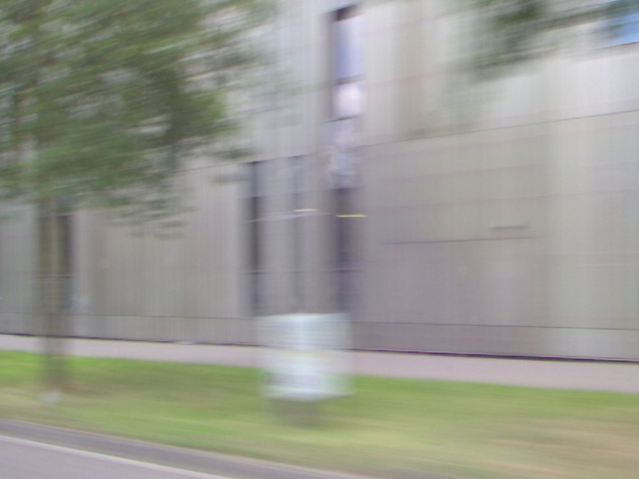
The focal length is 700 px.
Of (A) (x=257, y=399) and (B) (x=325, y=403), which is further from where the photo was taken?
(A) (x=257, y=399)

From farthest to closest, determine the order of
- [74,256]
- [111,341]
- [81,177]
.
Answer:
[74,256] → [111,341] → [81,177]

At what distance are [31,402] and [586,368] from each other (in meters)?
8.33

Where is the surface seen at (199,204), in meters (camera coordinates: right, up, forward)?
(-3.04, 0.83, 18.70)

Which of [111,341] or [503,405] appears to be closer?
[503,405]

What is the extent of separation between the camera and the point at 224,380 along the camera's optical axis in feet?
38.0

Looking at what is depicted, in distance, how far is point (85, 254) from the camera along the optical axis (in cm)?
2174

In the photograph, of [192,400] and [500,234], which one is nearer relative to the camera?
[192,400]

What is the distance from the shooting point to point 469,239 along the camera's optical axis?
45.2ft

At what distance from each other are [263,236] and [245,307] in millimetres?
1791

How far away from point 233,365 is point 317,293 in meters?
3.83

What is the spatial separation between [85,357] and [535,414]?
10652mm

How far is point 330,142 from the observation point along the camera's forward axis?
1620cm

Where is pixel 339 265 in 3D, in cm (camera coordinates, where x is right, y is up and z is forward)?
(49, -58, 1607)

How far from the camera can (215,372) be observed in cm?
1241

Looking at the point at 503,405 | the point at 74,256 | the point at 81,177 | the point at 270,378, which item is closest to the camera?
the point at 503,405

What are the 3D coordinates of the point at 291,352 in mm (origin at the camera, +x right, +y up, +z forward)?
(-284, -1147, 7405)

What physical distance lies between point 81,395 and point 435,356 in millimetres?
6740

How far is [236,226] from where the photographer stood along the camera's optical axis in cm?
1787

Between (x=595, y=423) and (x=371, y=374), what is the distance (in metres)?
4.22

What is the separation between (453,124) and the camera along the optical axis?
7.01 metres

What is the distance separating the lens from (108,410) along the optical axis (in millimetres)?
8381

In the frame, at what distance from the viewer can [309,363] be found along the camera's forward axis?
750 cm
